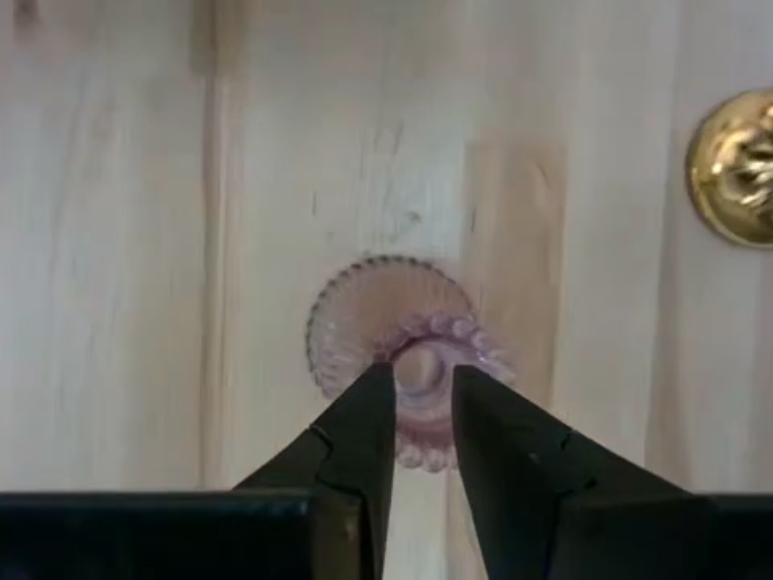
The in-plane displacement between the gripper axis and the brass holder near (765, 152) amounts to 0.15 meters to the right and 0.04 meters up.
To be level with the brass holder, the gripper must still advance 0.12 meters.
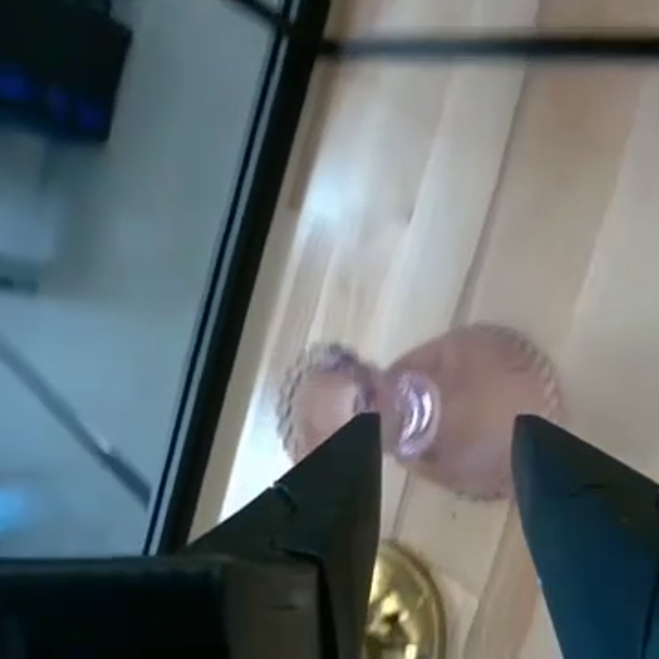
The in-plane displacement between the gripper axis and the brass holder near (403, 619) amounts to 0.01 meters to the left and 0.13 meters down.
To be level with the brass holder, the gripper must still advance 0.09 meters.
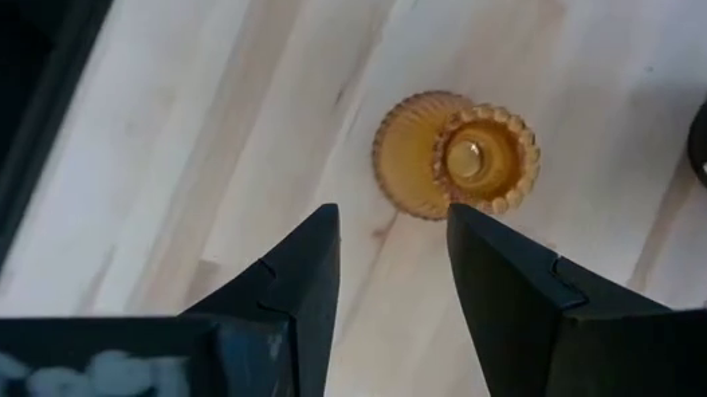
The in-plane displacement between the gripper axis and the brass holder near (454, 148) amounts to 0.02 meters to the right and 0.00 meters up.
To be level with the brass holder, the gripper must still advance 0.05 meters.
